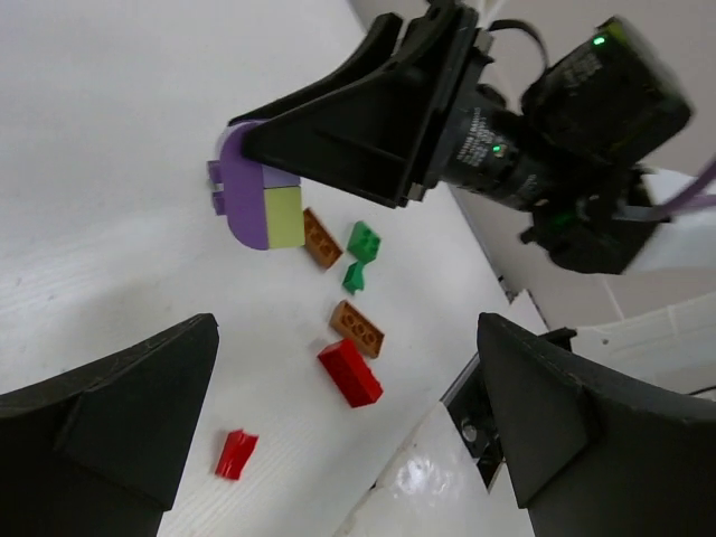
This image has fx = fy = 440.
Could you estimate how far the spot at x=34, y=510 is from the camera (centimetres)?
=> About 7.0 centimetres from the camera.
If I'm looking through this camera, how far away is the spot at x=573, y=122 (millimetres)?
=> That's 239 millimetres.
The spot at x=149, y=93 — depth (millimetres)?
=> I'd say 393 millimetres.
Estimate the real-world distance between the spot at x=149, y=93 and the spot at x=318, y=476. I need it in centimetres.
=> About 37.0 centimetres, straight-line.
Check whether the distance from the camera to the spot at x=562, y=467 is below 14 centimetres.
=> Yes
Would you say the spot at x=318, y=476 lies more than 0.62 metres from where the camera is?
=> No
